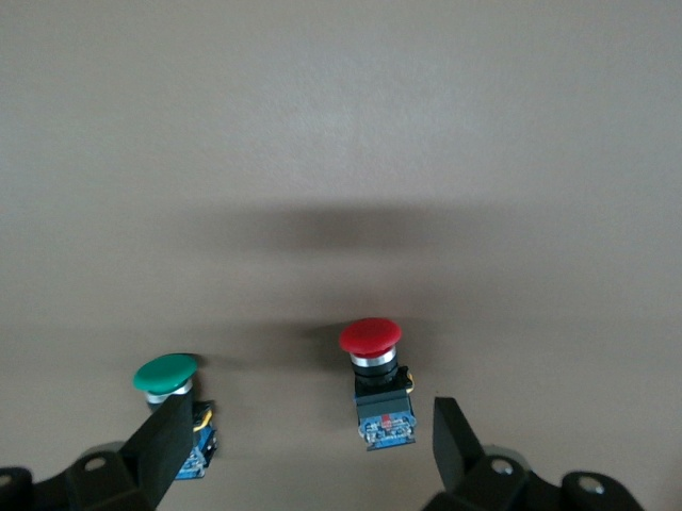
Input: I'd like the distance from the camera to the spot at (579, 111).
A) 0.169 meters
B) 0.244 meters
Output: B) 0.244 meters
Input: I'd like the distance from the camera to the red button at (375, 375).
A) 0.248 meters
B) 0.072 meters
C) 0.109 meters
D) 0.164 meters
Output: A) 0.248 meters
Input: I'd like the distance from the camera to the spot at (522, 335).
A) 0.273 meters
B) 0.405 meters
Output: A) 0.273 meters
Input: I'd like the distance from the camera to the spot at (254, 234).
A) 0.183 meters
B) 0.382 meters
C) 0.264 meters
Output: C) 0.264 meters
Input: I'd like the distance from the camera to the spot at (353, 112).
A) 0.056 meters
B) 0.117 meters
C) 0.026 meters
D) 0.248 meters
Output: D) 0.248 meters
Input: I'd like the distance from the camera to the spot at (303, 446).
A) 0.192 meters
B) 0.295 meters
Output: B) 0.295 meters
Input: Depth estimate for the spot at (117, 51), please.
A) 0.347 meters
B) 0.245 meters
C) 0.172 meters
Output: B) 0.245 meters
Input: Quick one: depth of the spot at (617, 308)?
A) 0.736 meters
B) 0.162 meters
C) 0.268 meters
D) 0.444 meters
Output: C) 0.268 meters
